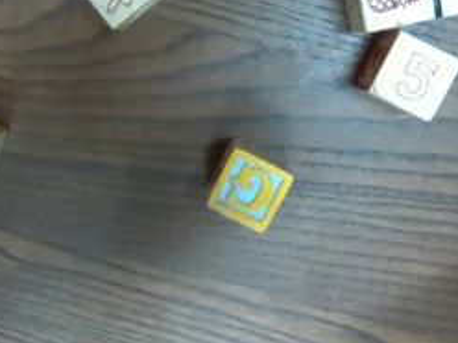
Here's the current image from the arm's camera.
Question: What gripper opening do I need for the yellow cube near x=248, y=185? Roughly is fine.
Answer: 30 millimeters.

